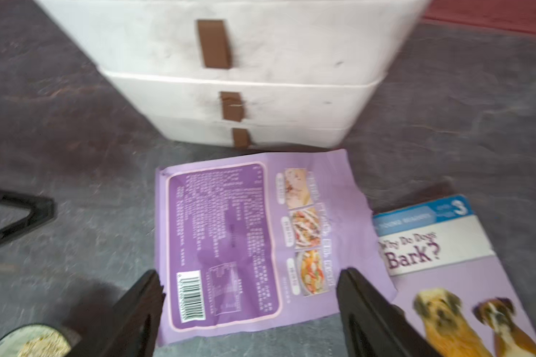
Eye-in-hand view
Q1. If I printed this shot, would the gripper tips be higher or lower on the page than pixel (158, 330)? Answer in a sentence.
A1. The gripper tips are higher in the shot.

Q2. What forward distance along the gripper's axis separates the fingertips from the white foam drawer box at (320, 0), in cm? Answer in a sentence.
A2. Along the tool axis, the white foam drawer box at (320, 0) sits beyond the tool tip by 9.7cm.

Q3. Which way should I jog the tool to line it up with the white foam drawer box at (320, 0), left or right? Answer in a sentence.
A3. With the gripper as reference, the white foam drawer box at (320, 0) sits to the right.

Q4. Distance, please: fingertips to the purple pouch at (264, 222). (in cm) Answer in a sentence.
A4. The purple pouch at (264, 222) is located 16.8cm from the end effector's fingertips.

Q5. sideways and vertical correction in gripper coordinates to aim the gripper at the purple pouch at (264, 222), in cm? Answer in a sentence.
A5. The sideways and vertical offset from the gripper's axis to the purple pouch at (264, 222) is 1.7cm right and 9.7cm down.

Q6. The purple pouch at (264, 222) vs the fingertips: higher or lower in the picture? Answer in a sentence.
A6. The purple pouch at (264, 222) is higher in the picture.

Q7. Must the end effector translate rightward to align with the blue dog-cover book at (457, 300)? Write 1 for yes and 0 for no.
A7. 1

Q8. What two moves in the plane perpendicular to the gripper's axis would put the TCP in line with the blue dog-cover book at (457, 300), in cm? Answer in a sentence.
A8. To center the blue dog-cover book at (457, 300) on the tool axis, the gripper moves 22.1cm right and 16.5cm down.

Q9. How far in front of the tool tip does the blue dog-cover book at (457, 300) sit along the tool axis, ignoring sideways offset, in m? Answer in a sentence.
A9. The approach depth from the fingertips to the blue dog-cover book at (457, 300) is about 0.101m.

